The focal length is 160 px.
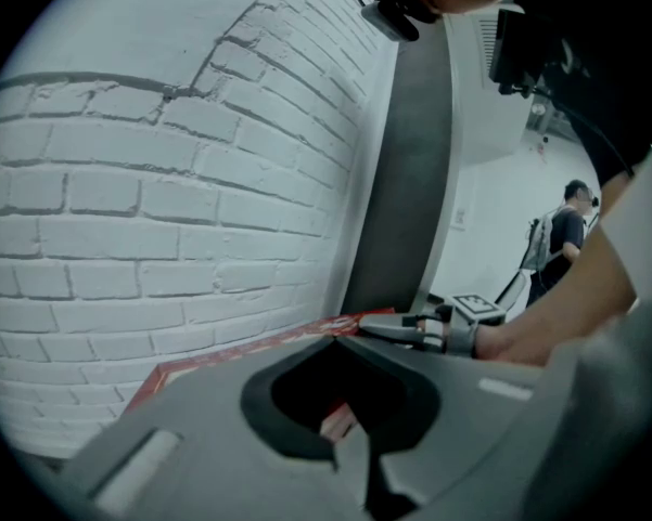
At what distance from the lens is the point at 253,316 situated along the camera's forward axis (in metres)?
0.334

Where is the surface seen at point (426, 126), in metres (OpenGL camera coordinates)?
(0.278, 0.366, -0.328)

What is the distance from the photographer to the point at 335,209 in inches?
16.45

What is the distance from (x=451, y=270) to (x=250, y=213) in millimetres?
2918

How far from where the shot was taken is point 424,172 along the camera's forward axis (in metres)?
0.351

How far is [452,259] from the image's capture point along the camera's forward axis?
87.82 inches

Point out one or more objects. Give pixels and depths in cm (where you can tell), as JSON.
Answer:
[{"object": "person", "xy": [564, 225]}, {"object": "dark pillar", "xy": [401, 177], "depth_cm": 39.2}]

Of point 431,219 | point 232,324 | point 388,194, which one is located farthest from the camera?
point 388,194

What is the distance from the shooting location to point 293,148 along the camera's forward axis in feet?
0.918

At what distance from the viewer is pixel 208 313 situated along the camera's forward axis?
25.8 centimetres

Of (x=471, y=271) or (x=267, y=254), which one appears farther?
(x=471, y=271)

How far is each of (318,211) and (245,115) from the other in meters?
0.246

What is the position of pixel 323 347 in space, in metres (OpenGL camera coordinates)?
(-0.001, -0.052, -0.092)

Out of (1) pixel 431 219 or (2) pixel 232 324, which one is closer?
(2) pixel 232 324

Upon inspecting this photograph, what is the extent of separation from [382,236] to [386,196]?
11.4 cm

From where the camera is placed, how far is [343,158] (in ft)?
1.247

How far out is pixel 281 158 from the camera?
27.1cm

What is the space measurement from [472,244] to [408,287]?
265.6 cm
